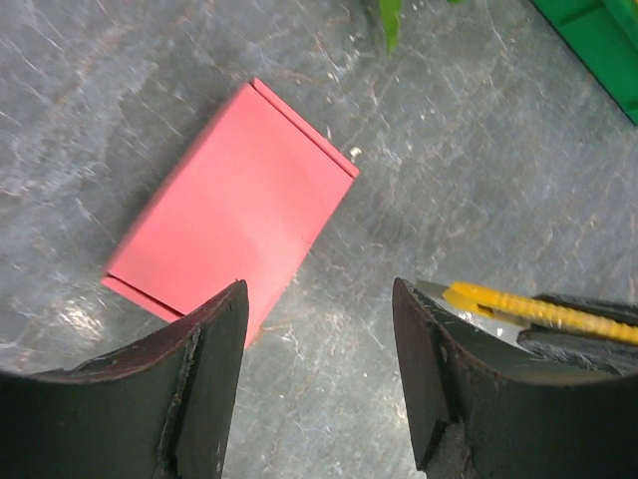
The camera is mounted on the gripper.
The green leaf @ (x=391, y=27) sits 18.1 cm from the gripper's fingertips.
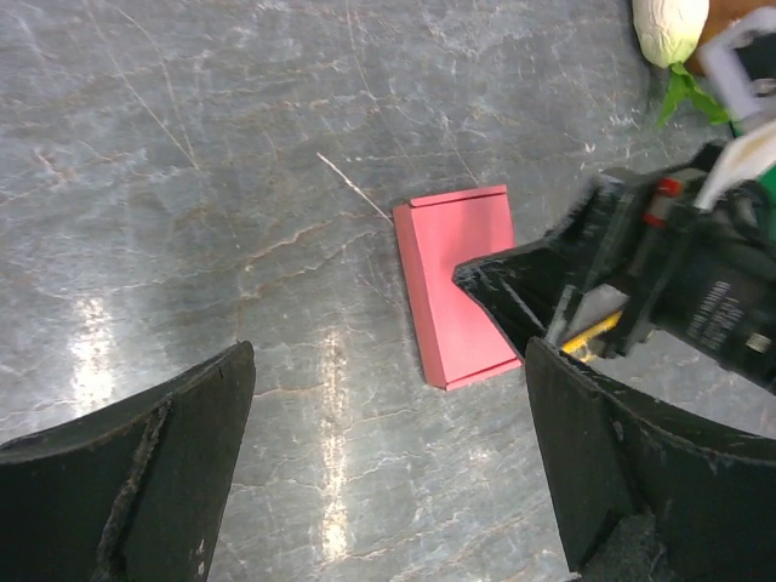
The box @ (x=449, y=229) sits 18.4 cm from the gripper's fingertips.
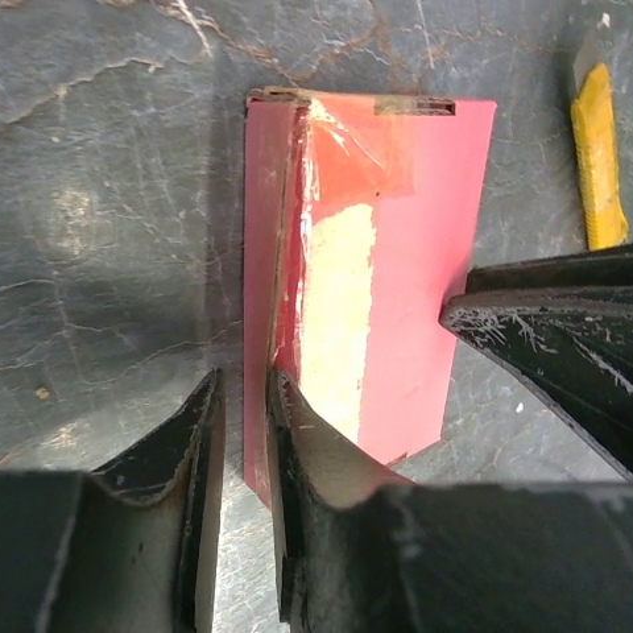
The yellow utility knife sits 20.5 cm from the gripper's fingertips.
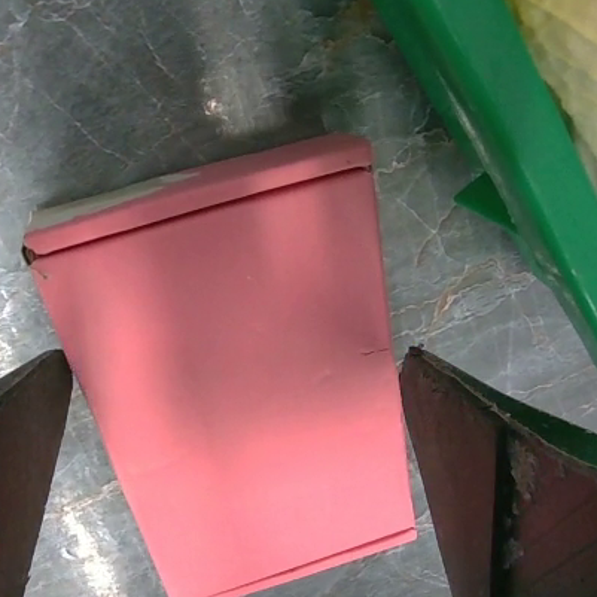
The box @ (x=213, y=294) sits 2.2 cm from the gripper's fingertips.
